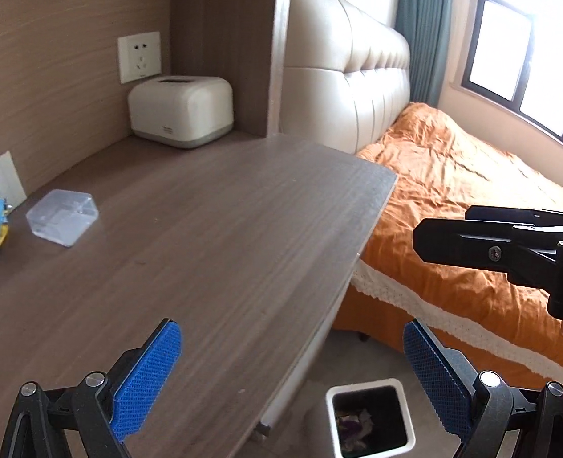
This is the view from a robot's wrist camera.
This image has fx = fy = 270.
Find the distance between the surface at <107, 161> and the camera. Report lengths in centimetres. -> 35.1 centimetres or so.
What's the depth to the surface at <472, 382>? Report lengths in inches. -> Depth: 2.3 inches.
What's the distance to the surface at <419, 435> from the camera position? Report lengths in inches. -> Roughly 26.3 inches from the viewpoint.
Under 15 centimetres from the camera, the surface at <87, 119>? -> No.
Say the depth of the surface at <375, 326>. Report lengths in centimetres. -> Roughly 80.9 centimetres from the viewpoint.
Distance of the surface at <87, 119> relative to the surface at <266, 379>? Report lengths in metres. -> My estimate is 0.446 metres.
